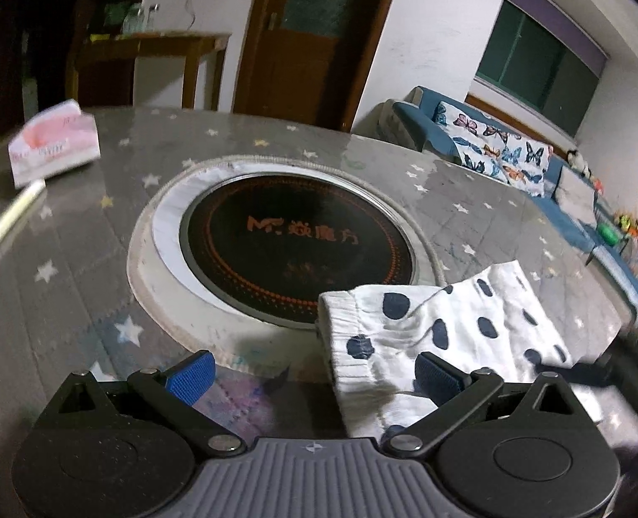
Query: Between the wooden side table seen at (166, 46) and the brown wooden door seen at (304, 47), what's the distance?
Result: 3.8 ft
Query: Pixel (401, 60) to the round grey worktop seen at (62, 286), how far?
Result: 7.4 ft
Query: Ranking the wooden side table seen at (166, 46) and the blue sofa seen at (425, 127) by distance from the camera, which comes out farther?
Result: The blue sofa
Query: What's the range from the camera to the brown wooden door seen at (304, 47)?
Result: 6.2 ft
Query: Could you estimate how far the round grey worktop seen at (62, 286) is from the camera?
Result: 0.6 ft
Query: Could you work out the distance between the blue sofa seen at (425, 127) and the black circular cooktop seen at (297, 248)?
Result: 4.7 ft
